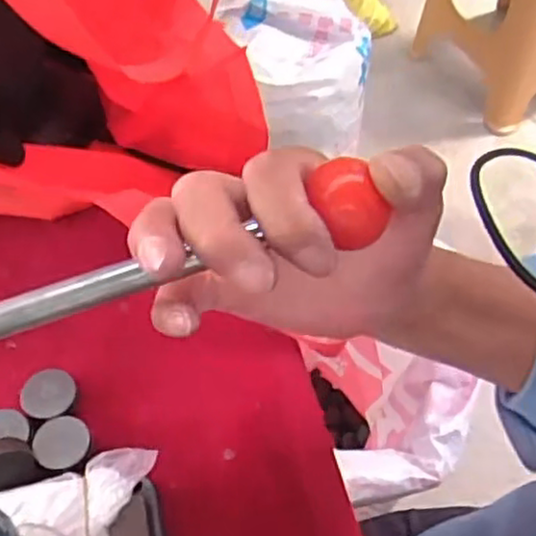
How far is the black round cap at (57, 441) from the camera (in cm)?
41.6
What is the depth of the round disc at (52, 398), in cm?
42.8
